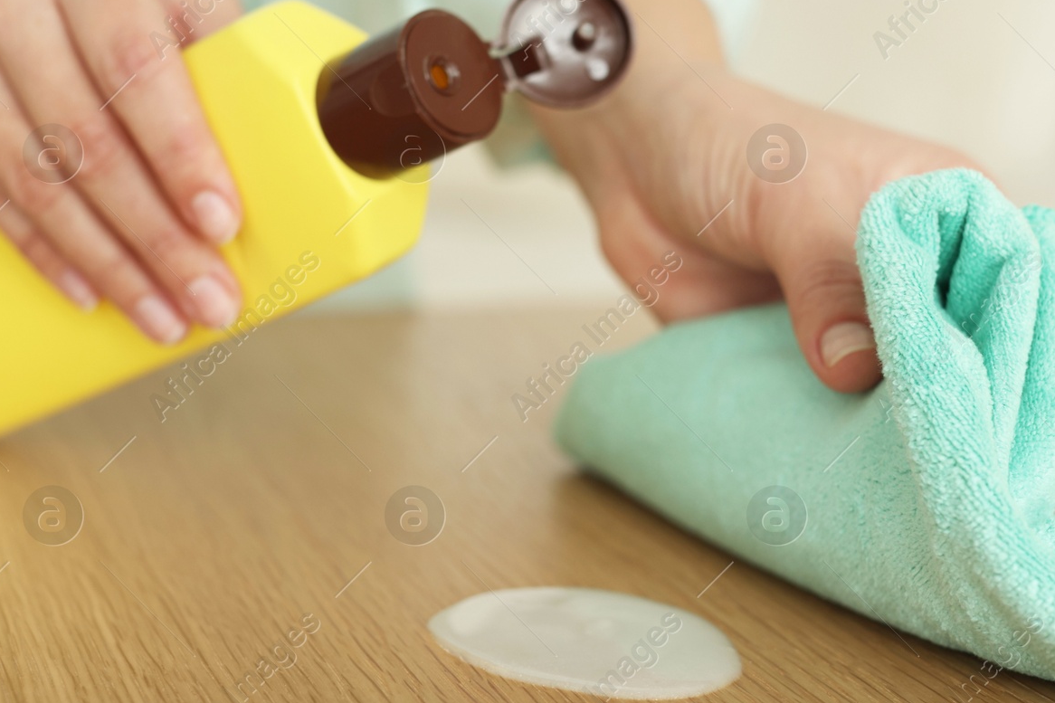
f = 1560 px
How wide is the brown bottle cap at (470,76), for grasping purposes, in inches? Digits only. 1.3
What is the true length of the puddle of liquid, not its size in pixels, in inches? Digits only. 2.9
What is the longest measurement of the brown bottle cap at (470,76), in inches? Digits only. 3.4
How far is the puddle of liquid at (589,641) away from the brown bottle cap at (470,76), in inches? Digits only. 6.0
